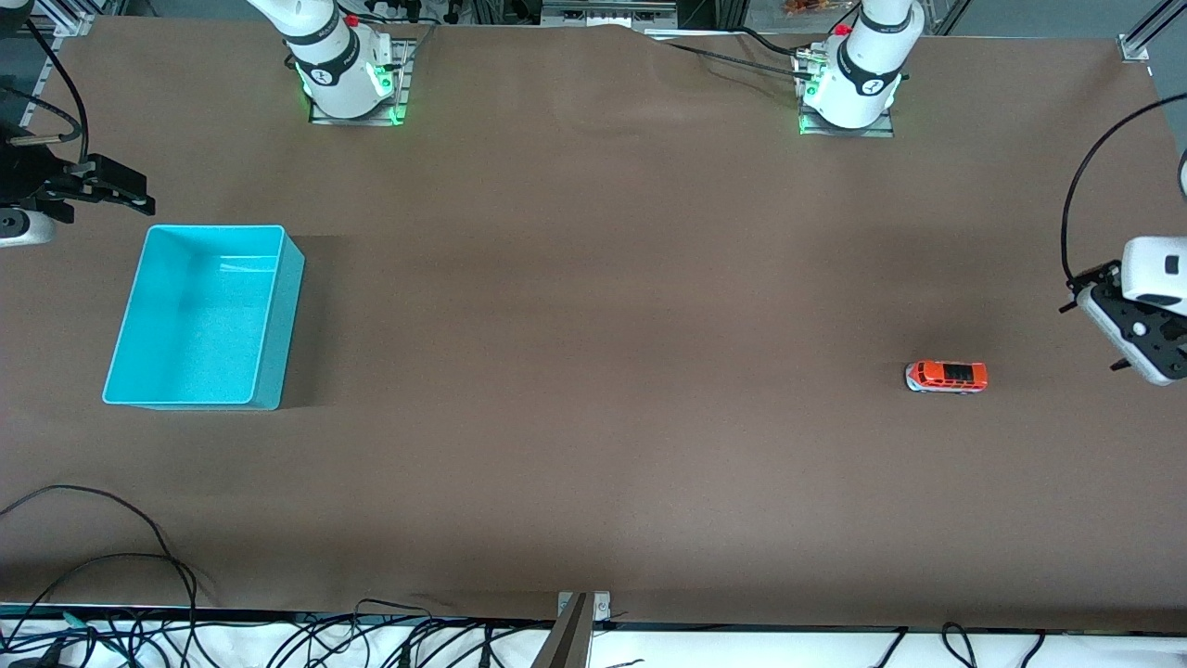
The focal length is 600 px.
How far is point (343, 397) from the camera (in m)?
1.070
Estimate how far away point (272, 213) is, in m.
1.186
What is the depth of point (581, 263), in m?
1.152
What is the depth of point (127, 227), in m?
1.181
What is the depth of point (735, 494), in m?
1.015
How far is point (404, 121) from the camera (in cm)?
124.6
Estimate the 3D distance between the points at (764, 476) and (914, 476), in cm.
25.6
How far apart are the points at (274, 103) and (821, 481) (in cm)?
130.0
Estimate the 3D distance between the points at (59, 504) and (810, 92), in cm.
158.0
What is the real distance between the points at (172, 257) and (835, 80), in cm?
131.3
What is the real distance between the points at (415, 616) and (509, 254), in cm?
64.2
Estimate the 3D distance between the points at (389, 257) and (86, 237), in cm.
59.5
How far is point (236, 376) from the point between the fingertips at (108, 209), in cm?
44.7
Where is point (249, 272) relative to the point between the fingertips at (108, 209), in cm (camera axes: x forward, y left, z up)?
44.8, 9.2, -2.7
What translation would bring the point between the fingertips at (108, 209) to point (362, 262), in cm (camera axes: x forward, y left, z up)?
45.6, -11.7, -0.6
